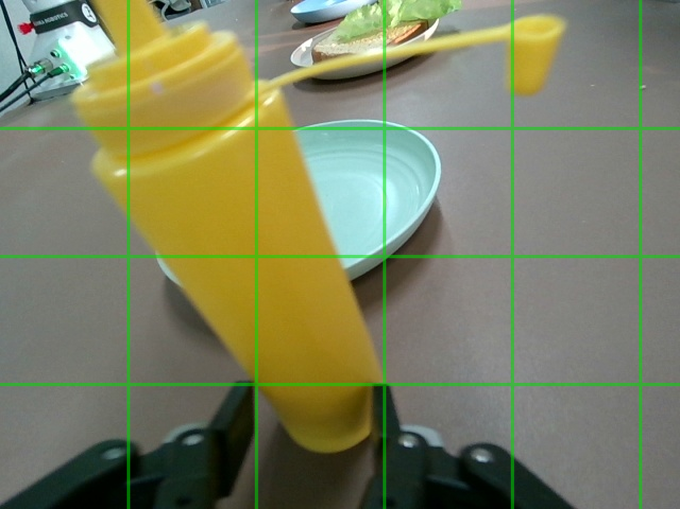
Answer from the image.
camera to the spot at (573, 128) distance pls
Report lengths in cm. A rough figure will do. The depth is 30 centimetres.
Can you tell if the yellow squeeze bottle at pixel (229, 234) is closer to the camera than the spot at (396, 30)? yes
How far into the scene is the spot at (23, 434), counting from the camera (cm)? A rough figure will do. Close to 21 centimetres.
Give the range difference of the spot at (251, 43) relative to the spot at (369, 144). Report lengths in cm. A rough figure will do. The spot at (251, 43) is 46 centimetres farther back.
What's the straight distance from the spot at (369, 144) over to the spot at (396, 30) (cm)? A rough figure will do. That's roughly 28 centimetres.
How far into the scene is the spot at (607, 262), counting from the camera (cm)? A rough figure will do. Depth: 20 centimetres.
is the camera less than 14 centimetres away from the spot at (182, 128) yes
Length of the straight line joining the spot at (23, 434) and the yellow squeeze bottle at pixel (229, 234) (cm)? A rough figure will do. ~21 centimetres
